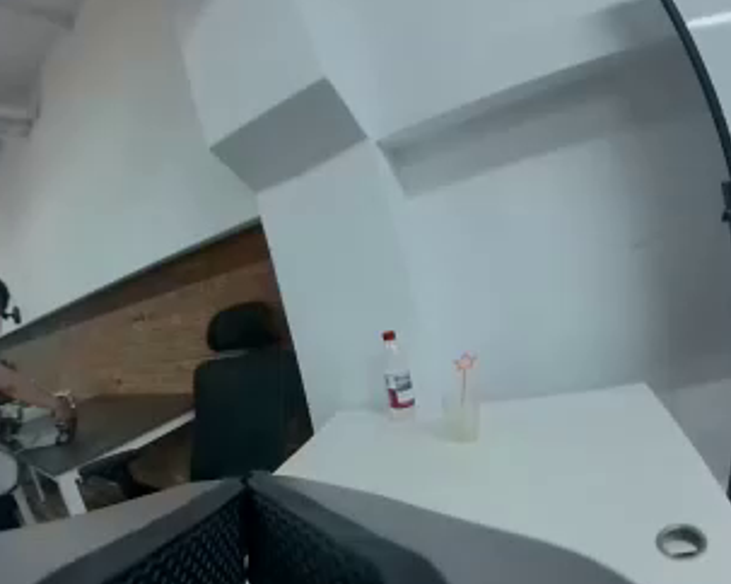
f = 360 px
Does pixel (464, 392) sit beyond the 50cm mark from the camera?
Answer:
Yes.
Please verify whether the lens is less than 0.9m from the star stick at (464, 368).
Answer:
Yes.
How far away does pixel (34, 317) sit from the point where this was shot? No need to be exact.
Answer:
Roughly 1.82m from the viewpoint.
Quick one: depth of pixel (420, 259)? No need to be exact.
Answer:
1.07m, roughly.
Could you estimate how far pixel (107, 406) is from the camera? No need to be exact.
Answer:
Its depth is about 1.53m.
